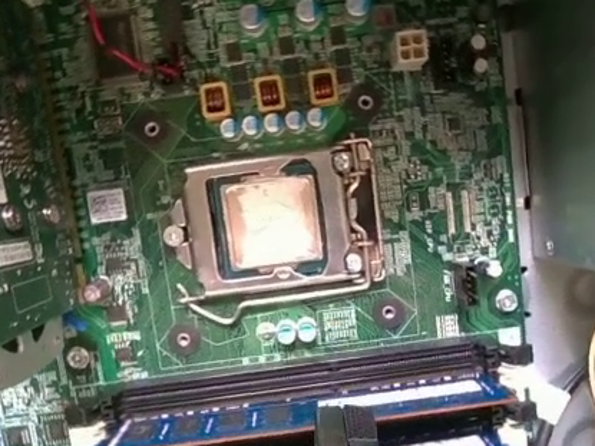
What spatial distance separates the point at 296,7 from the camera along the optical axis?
0.192 m

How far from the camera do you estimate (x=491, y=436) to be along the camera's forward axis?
189 mm

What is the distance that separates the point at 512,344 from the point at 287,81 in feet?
0.413

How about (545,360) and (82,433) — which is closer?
(82,433)

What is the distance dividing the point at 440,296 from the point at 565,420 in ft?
0.250

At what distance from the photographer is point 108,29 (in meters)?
0.199

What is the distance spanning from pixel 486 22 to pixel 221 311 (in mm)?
137

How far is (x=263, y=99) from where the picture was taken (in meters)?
0.195

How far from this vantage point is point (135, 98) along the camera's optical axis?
0.201 metres

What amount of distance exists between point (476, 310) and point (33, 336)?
150 mm

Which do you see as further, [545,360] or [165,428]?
[545,360]

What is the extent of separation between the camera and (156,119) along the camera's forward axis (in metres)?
0.201

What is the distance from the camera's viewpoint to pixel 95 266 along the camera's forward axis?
0.664ft

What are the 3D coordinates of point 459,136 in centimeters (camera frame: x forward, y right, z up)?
(20.4, 5.7, 3.0)

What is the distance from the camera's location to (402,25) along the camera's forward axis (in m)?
0.202

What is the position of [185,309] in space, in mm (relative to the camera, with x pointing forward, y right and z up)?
(203, -40, -31)

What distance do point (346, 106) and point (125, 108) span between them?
0.252ft

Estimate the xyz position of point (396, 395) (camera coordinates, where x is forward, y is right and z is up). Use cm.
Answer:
(18.9, 3.4, -5.9)

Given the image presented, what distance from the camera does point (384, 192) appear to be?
0.204 metres

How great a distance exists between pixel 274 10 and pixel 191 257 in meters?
0.090
